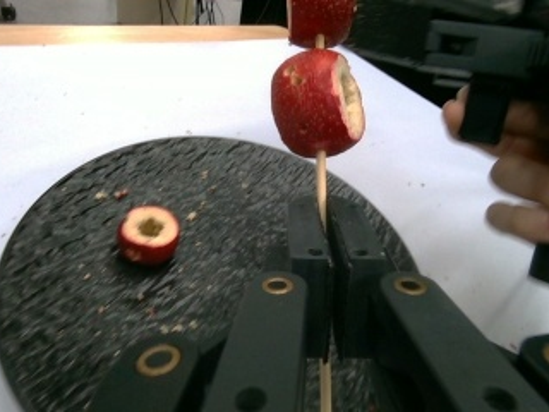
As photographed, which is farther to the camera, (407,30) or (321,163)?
(407,30)

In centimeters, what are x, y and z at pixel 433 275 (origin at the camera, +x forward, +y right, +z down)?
(25.0, 10.8, 4.7)

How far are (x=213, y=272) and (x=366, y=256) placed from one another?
0.134 meters

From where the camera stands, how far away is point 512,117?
0.547 feet

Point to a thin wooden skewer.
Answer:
(318,182)

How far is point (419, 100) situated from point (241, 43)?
24.4 centimetres

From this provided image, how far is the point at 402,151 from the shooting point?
369mm

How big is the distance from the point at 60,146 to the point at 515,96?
26.5 centimetres

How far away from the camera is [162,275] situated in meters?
0.186

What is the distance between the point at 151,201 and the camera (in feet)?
0.712

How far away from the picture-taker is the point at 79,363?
0.464 feet

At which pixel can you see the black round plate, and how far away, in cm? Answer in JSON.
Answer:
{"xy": [48, 284], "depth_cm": 16.0}

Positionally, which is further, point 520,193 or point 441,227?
point 441,227

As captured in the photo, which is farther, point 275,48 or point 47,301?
point 275,48

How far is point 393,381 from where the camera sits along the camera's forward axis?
0.068m

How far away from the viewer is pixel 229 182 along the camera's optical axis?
0.808 feet

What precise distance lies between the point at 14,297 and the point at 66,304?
0.018 m

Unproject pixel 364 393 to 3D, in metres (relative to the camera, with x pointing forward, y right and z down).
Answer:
(0.160, 0.039, 0.082)

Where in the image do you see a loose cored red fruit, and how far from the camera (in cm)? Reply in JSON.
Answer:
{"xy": [148, 234], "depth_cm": 18.5}

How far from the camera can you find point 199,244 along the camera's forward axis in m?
0.207
